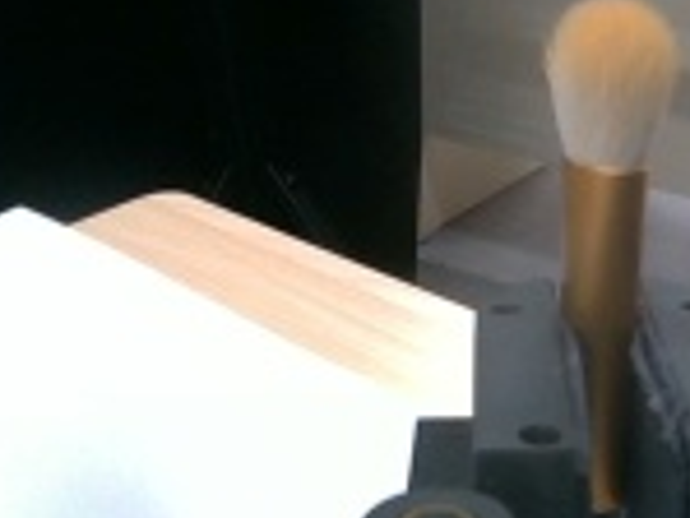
How much farther from the viewer is the point at (470, 187) than the point at (664, 178)? (Unit: m) Number only.
0.5
How much farther from the viewer is the point at (43, 178) than the point at (432, 501)? (Unit: m) Number only.
1.5
How much farther from the viewer is the point at (493, 34) than the point at (400, 127)? (Unit: m) Number only.
0.3
Guess how far the point at (414, 326) is from the lens. (Unit: m) Number only.
0.5
dist the point at (432, 501) to the point at (414, 326)? (Unit: m) Number only.
0.5
How far apart are the point at (43, 178) and the point at (470, 187) in real space, point to point? (Unit: m) Number only.
0.9
In the actual world, the point at (493, 34) is how far from the point at (400, 127)? (Unit: m) Number only.
0.4
